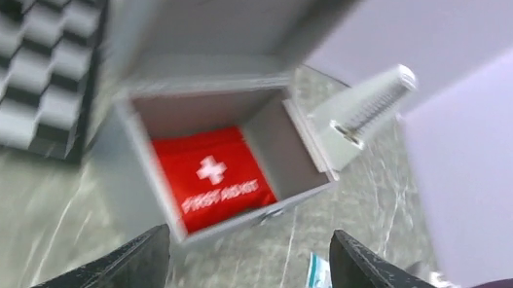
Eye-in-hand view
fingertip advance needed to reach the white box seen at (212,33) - 312 mm
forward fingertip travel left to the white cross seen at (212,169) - 256 mm
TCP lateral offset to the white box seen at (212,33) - Left: 54 mm
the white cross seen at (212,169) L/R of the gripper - Left
